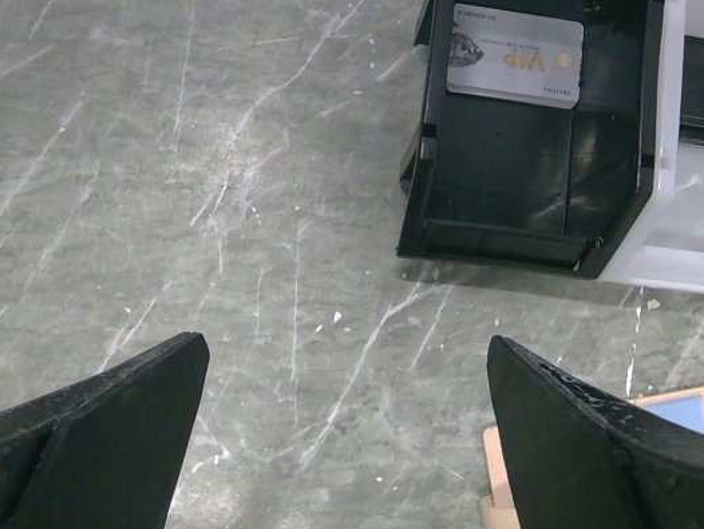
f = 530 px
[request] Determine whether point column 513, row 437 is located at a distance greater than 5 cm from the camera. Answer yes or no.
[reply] Yes
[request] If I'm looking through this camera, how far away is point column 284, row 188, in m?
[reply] 0.331 m
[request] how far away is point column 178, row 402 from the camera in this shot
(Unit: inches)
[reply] 5.5 in
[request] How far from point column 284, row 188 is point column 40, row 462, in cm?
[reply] 26.0 cm
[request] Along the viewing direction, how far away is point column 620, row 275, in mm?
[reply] 298 mm
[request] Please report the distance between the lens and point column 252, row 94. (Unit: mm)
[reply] 336 mm
